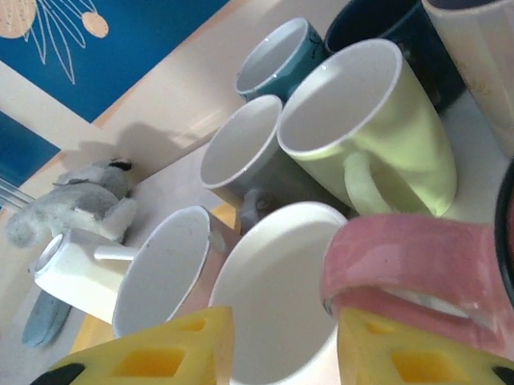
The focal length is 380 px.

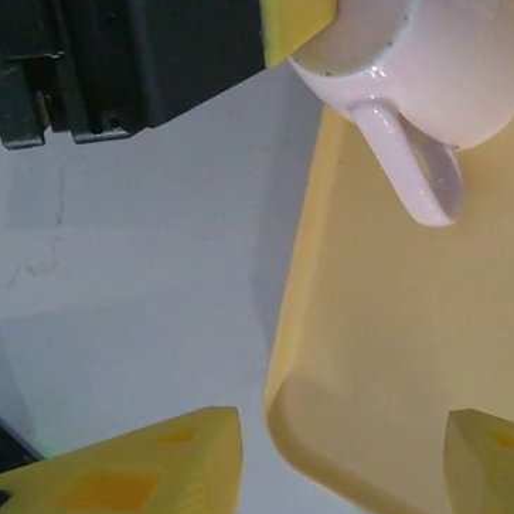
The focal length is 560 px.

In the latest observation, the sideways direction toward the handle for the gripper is right.
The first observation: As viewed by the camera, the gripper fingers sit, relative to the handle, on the right.
